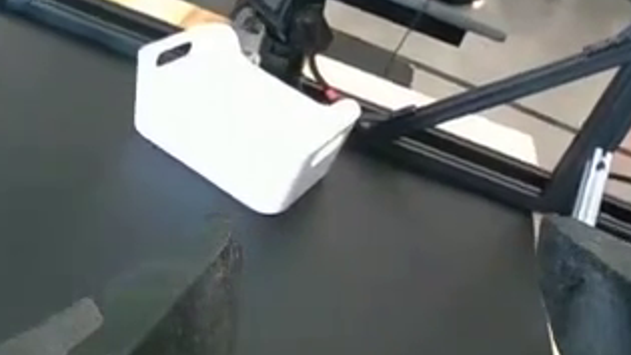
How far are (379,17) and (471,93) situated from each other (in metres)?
0.400

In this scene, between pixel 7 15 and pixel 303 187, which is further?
pixel 7 15

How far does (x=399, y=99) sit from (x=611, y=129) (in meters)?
0.268

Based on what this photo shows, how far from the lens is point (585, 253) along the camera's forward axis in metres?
0.087

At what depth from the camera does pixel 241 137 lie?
0.588 meters

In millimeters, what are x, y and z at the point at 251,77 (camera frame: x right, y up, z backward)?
(-67, 107, -685)

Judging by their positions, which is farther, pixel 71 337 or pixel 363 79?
pixel 363 79

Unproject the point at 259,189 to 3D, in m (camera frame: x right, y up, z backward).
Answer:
(-0.051, -0.010, -0.604)

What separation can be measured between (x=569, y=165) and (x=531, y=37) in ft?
11.072

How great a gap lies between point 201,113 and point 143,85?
0.222ft

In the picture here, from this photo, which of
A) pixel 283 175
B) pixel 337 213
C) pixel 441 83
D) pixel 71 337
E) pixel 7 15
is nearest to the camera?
pixel 71 337

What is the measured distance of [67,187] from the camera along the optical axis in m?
0.562

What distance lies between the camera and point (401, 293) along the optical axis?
0.597 metres

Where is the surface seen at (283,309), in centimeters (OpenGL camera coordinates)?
(-2.5, -10.6, -53.8)

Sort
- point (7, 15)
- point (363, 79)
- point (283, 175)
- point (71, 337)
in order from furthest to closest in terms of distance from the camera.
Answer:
1. point (363, 79)
2. point (7, 15)
3. point (283, 175)
4. point (71, 337)

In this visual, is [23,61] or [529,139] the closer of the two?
[23,61]

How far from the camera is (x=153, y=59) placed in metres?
0.616

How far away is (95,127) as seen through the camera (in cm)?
63.5

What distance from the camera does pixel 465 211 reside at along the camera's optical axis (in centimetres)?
73.2

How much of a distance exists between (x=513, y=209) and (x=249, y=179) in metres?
0.341

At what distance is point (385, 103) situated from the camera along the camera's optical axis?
0.834 metres

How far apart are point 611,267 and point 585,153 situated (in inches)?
27.76

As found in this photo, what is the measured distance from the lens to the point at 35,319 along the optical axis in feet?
1.501
